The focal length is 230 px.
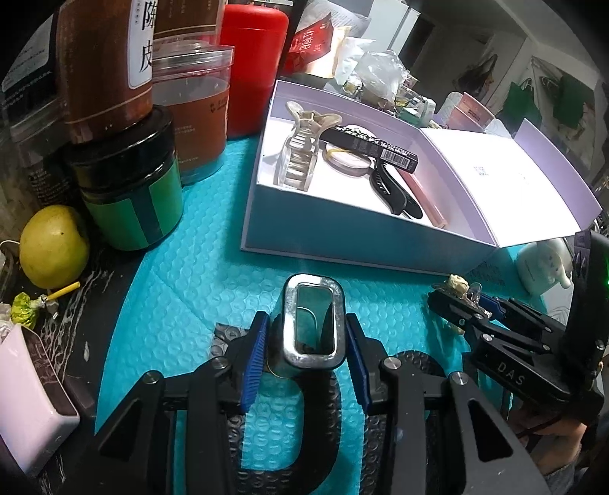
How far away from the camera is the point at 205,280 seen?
137 millimetres

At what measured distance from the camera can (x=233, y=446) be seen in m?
0.088

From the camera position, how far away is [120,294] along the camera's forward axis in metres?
0.114

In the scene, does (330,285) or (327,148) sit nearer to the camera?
(330,285)

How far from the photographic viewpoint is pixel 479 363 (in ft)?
0.320

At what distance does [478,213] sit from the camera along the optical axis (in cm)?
19.2

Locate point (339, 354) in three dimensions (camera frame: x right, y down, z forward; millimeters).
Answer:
(16, 41, 93)

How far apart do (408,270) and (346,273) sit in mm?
63

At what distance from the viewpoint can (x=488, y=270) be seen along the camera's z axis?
24.3cm

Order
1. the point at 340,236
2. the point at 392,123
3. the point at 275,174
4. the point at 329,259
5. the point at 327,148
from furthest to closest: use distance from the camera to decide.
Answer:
1. the point at 392,123
2. the point at 327,148
3. the point at 275,174
4. the point at 329,259
5. the point at 340,236

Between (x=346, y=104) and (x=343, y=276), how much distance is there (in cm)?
23.8

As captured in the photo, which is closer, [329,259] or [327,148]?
[329,259]

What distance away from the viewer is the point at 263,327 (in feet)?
0.359

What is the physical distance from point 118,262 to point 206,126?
0.383 ft

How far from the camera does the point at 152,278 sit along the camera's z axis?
12.6cm

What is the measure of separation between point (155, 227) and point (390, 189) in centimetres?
21.7

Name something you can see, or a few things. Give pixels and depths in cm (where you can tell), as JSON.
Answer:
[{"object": "teal mat", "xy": [190, 273], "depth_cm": 13.6}, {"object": "lemon", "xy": [53, 248]}]

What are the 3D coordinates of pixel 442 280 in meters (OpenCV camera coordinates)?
(0.137, 0.022, 0.200)
